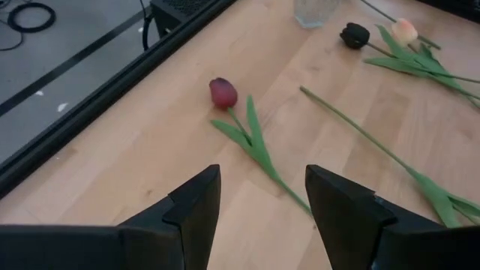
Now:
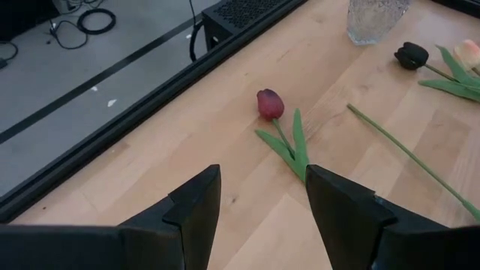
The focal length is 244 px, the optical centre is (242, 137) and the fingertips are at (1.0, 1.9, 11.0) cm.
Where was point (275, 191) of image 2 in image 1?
[236, 179]
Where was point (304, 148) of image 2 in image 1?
[260, 133]
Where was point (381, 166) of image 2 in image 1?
[334, 143]
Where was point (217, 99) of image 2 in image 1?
[170, 92]
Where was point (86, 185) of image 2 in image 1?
[30, 199]
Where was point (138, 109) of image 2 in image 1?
[83, 110]
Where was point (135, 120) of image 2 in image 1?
[80, 122]
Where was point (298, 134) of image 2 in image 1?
[253, 121]
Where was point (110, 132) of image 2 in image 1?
[52, 138]
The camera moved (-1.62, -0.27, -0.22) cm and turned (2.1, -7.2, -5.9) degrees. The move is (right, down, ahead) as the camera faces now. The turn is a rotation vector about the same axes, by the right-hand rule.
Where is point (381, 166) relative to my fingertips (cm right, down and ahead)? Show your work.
Same point in image 1: (334, 143)
Lens distortion: small, but the shift is too small to rely on once the turn is undone
Estimated depth ≈ 30.9 cm
Right of the camera ≈ 17.8 cm
Down from the camera ≈ 3.7 cm
From the fingertips = (right, down, depth) − fingertips = (17.8, 3.7, 30.9) − (1.0, 1.9, 11.0) = (16.8, 1.8, 19.9) cm
Would the fingertips close on that exact spot? no
